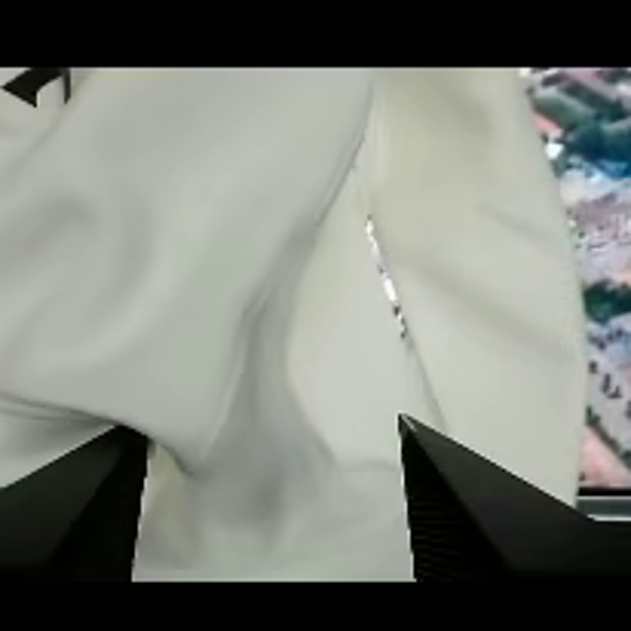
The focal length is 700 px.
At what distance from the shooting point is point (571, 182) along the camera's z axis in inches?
11.90

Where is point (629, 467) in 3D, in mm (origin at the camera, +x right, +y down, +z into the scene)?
(137, 67, 315)

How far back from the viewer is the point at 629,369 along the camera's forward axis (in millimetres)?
309

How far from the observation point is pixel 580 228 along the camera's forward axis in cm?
30.4

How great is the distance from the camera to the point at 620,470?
1.035 ft

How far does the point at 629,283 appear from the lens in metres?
0.305

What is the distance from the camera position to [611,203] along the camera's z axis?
0.991 ft

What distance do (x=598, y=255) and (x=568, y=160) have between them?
0.041 meters

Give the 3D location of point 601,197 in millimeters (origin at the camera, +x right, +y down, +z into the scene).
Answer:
(117, -48, 302)

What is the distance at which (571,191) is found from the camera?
0.303 metres

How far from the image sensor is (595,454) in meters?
0.316

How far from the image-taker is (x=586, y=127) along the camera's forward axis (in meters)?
0.300

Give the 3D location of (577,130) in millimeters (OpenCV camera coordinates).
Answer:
(106, -75, 300)
